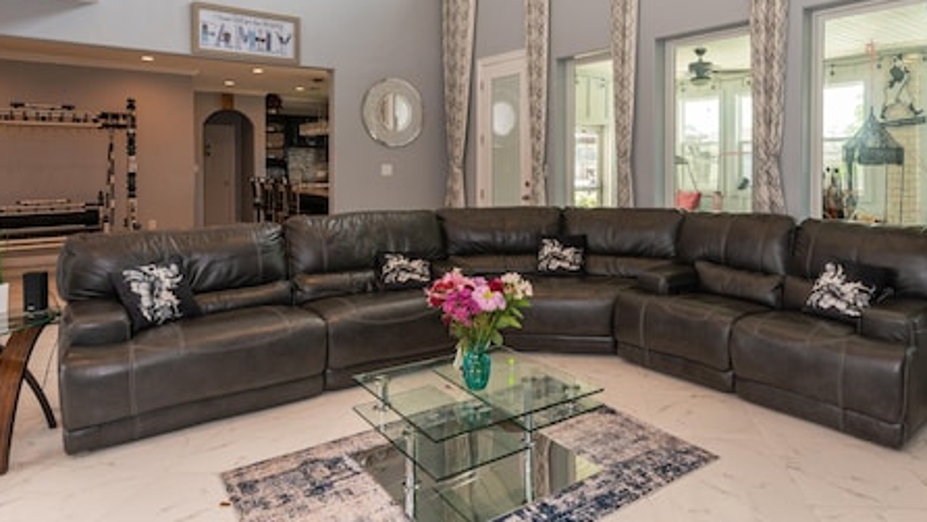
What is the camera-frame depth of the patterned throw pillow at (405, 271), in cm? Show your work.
Opposite edges: (376, 271), (432, 271)
True span across the view ≈ 37.4 cm
Apparent span = 432 − 376 = 56 px
Focal length ≈ 630 px
Depth = focal length × true span ÷ apparent span = 630 × 37.4 ÷ 56 = 420.8 cm
